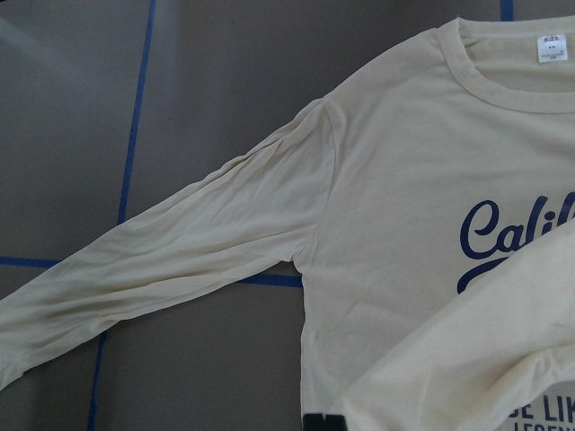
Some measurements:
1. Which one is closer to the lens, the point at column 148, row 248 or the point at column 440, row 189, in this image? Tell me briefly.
Should be the point at column 440, row 189.
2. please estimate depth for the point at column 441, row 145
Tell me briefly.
Estimated at 0.359 meters.
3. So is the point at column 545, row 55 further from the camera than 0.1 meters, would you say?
yep
